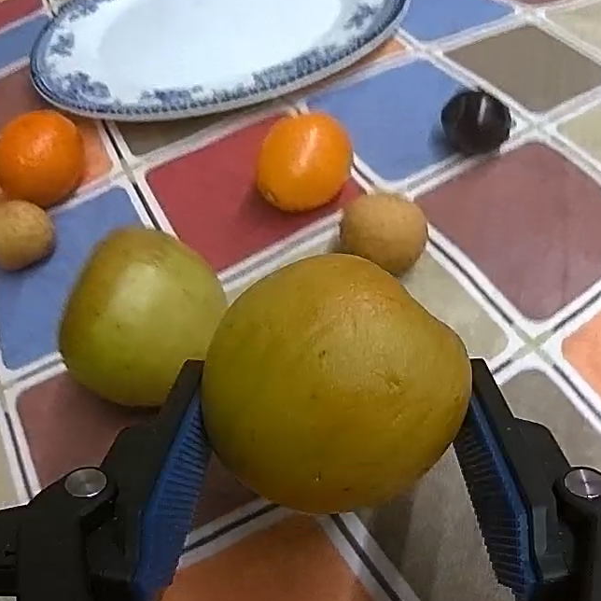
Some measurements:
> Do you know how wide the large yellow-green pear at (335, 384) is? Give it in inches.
About 1.8 inches across.
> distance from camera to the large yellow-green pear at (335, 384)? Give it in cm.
It's 8.7 centimeters away.
